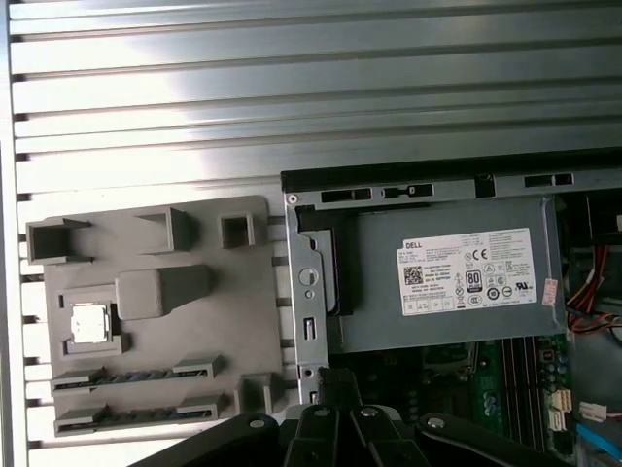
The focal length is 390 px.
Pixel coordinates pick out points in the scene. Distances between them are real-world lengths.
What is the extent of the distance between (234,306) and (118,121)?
21.7cm

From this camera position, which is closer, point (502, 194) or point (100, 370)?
point (502, 194)

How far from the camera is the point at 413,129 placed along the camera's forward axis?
38.1cm

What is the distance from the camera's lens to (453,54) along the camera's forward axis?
384mm

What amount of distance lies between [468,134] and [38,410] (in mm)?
499

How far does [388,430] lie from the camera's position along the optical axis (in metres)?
0.100

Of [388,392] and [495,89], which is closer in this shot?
[388,392]

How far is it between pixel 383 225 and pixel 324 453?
0.147 metres

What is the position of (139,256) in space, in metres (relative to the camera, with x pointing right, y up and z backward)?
(-0.164, -0.017, -0.367)

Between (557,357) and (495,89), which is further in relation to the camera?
(495,89)

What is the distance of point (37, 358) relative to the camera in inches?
14.67

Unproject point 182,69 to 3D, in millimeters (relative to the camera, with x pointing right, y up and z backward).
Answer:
(-129, 169, -381)

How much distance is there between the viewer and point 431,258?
0.216 metres

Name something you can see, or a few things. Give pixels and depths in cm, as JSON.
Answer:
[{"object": "grey fixture tray", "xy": [194, 321], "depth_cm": 36.5}, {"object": "cpu", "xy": [89, 323], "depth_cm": 35.0}]

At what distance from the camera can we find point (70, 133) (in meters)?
0.378

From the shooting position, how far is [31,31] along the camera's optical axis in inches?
14.98

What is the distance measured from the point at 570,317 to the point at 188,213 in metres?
0.358

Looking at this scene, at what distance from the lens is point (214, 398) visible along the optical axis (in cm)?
35.3
